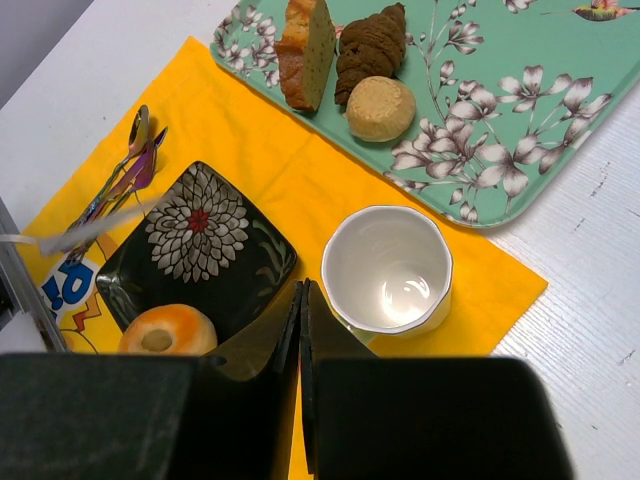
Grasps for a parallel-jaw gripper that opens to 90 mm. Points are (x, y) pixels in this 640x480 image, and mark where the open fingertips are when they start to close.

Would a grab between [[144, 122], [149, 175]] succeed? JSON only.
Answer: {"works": false, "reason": "finger_hits_object"}

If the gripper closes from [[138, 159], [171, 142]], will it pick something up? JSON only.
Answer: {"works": true}

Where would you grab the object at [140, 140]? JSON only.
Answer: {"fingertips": [[154, 160], [157, 107]]}

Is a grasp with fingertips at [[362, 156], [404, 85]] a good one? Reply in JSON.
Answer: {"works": true}

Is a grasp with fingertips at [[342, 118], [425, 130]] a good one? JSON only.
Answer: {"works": true}

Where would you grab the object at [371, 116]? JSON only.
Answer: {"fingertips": [[342, 134], [424, 99]]}

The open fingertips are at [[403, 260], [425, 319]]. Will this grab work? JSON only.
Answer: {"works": false, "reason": "too_narrow"}

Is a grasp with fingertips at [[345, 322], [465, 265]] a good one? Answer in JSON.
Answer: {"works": true}

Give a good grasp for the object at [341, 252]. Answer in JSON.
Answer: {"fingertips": [[373, 335], [460, 268]]}

